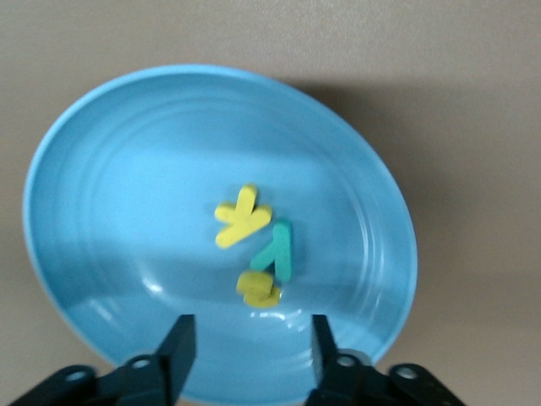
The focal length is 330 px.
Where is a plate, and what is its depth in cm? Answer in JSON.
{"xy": [102, 185], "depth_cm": 16.8}
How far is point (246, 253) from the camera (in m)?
0.178
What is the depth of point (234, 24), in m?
0.141
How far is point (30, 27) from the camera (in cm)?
15.1
